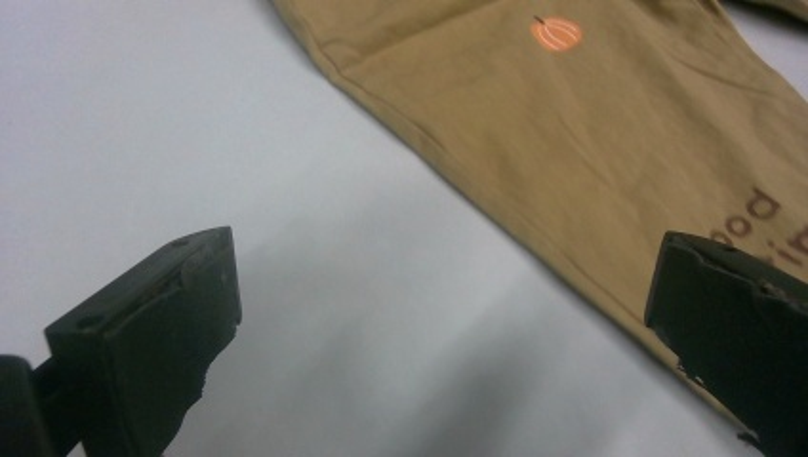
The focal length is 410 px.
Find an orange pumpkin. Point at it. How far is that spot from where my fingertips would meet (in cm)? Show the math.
Where the fingertips would meet: at (441, 252), depth ≈ 11.2 cm
Orange pumpkin: at (555, 33), depth ≈ 19.4 cm
Ahead = object depth - fingertip depth = 19.4 - 11.2 = 8.2 cm
Right of the fingertips ≈ 6.2 cm
Down from the fingertips ≈ -9.9 cm
Total distance = sqrt(ahead^2 + right^2 + down^2) = sqrt(8.2^2 + 6.2^2 + (-9.9)^2) = 14.3 cm
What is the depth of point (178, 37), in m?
0.180
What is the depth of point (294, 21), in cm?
18.8
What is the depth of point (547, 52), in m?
0.189
